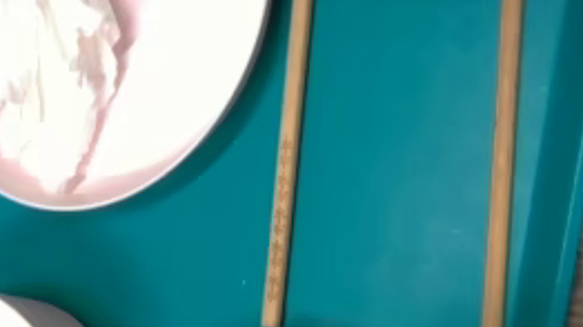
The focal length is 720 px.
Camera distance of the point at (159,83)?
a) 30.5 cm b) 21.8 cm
a
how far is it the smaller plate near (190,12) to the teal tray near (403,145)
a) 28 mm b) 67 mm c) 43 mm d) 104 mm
d
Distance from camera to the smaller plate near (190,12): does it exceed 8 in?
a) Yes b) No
a
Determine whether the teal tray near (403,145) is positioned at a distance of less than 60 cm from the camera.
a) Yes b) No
a
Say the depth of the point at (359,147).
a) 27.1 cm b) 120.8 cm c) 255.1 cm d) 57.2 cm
a
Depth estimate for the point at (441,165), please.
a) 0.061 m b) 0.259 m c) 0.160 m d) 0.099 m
b
